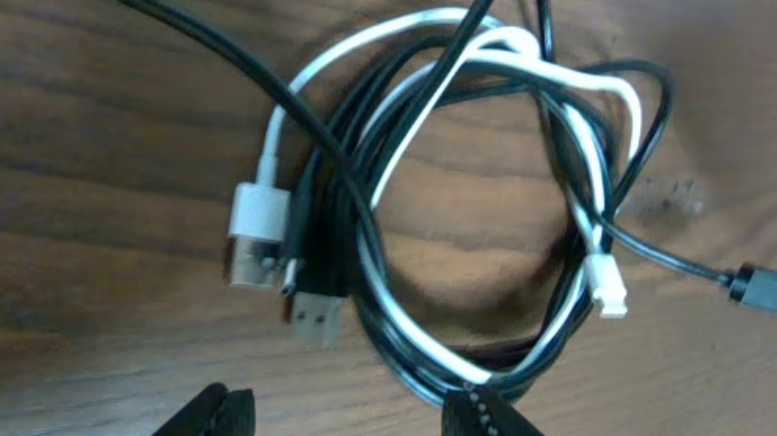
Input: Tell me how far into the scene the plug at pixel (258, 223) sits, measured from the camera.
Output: 13.1 cm
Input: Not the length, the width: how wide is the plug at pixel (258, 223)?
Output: 1.3 cm
